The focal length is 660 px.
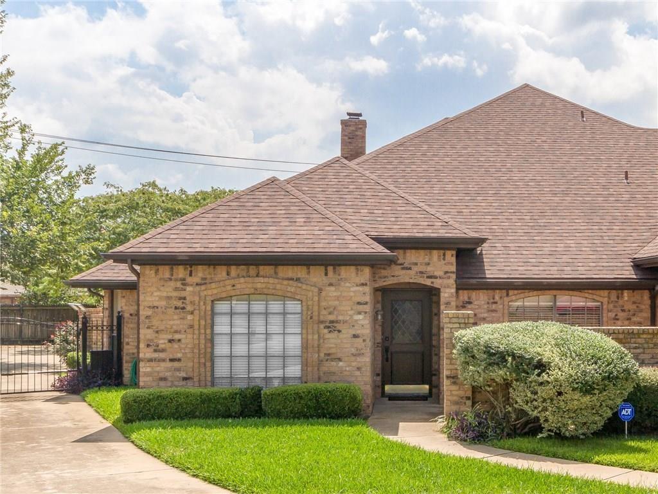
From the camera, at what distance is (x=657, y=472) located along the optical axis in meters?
7.88

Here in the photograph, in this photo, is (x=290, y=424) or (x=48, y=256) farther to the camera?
(x=48, y=256)

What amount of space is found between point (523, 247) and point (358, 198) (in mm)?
3862

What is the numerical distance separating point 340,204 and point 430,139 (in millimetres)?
5212

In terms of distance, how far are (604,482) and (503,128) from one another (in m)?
12.8

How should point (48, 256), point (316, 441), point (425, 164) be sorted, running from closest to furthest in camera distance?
point (316, 441) < point (425, 164) < point (48, 256)

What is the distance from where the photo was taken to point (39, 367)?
2227 cm

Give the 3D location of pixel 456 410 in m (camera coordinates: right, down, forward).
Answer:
(2.03, 2.59, 10.45)

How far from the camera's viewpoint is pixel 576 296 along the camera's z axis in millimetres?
14109

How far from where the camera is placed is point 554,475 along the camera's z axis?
7590 millimetres

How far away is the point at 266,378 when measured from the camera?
11.8 metres

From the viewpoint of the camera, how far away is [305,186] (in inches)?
575

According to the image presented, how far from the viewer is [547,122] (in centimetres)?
1872

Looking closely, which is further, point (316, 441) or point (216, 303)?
point (216, 303)

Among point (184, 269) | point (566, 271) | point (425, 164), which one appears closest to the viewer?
point (184, 269)

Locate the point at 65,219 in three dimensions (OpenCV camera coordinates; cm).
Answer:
(-973, -103, 2427)

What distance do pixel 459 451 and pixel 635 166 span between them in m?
11.7

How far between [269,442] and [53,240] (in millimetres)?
16251

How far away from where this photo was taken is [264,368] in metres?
11.8

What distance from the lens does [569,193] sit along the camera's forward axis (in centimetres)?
1642

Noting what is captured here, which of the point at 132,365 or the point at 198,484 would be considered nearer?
the point at 198,484

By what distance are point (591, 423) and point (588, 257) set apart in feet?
19.9

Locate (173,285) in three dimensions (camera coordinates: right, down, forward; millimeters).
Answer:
(-2768, 679, 11656)
